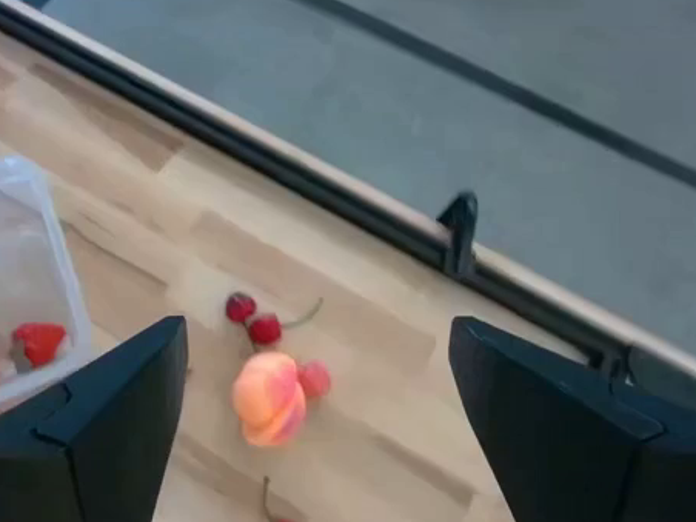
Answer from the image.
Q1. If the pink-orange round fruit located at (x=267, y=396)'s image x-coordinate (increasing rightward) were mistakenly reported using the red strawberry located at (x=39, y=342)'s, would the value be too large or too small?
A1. Too small.

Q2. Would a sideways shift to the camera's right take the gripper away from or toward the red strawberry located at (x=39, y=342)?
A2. Away from.

